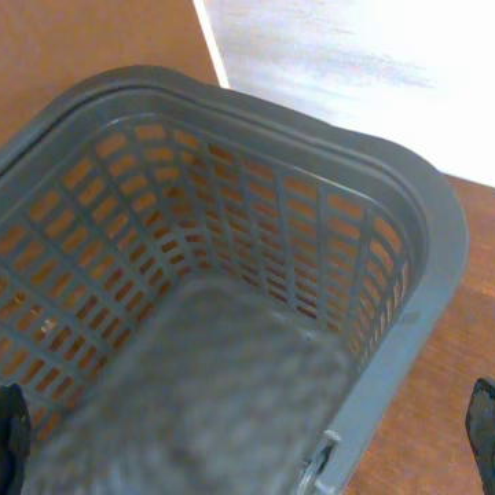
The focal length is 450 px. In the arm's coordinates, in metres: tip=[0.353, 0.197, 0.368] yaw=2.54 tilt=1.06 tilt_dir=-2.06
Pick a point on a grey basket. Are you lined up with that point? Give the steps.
Grey basket: pixel (436, 235)
Spot straight below the gripper: (295, 473)
Offset right in the picture: about 0.074 m
Offset up in the picture: about 0.104 m
Picture right, in the arm's axes = (cos(yaw), sin(yaw)) = (cos(2.54), sin(2.54)) = (-0.824, 0.566)
Picture up, in the arm's axes = (-sin(yaw), cos(yaw)) = (-0.566, -0.824)
Move = offset right * picture right + offset up * picture up = 0.074 * (-0.824, 0.566) + 0.104 * (-0.566, -0.824) = (-0.120, -0.044) m
New position = tip + move = (0.353, 0.197) + (-0.120, -0.044) = (0.233, 0.153) m
Length of the move = sqrt((-0.120)^2 + (-0.044)^2) = 0.128 m
Lined up (within 0.02 m)? 0.128 >= 0.02, so no
